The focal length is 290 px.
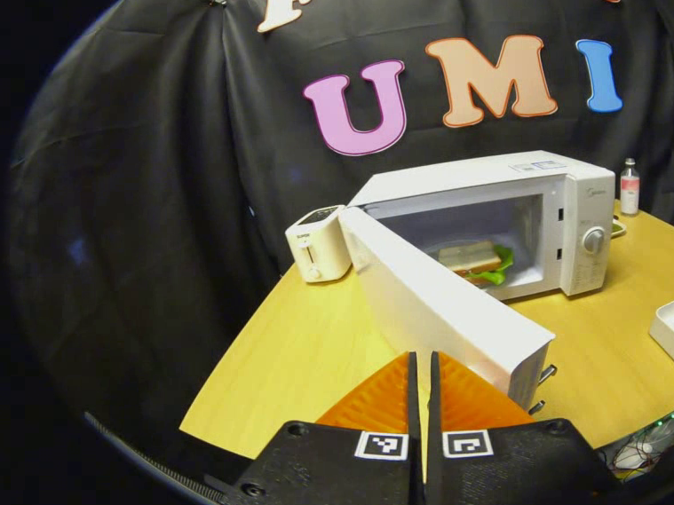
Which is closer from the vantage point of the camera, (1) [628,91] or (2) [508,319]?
(2) [508,319]

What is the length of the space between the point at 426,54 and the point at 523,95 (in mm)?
310

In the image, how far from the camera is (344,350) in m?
0.472

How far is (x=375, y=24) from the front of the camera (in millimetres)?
579

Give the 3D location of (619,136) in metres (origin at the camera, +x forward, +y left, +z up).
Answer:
(0.469, -0.831, 0.412)

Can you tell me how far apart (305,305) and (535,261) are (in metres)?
0.496

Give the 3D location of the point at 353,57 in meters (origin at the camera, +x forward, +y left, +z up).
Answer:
(0.651, 0.003, 0.638)

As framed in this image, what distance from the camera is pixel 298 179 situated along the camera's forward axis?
0.896 meters

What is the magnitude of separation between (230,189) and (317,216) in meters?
0.338

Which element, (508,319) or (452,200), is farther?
(452,200)

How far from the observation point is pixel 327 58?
0.676m

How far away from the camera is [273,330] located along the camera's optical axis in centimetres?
58.0

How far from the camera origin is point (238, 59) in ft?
2.416

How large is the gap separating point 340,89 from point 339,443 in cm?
88.3

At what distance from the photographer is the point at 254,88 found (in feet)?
2.555

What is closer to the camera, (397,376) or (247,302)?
(397,376)

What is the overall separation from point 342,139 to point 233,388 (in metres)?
0.771

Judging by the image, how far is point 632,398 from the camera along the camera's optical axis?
15.4 cm

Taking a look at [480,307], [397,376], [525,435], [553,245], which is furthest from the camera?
[553,245]

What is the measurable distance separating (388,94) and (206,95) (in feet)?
1.955

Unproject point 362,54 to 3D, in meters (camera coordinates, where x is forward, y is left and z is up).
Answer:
(0.639, -0.022, 0.644)

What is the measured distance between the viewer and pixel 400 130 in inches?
28.53

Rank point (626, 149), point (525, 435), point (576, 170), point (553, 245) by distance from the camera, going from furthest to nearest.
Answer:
point (626, 149) → point (553, 245) → point (576, 170) → point (525, 435)
